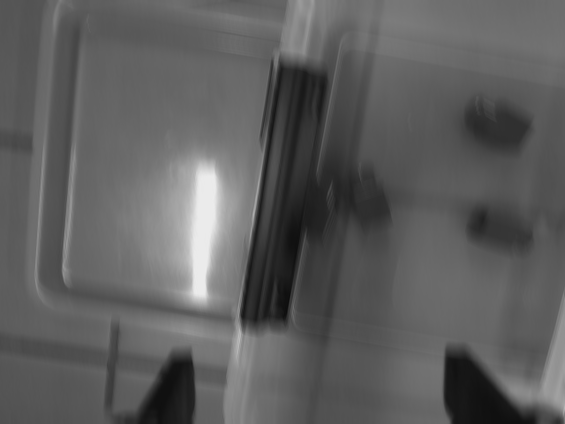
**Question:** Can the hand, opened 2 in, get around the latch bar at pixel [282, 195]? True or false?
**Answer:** True.

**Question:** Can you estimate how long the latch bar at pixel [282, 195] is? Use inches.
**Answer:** 7.1 in or so.

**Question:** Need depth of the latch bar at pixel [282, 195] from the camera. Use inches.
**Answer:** Close to 10.7 in.

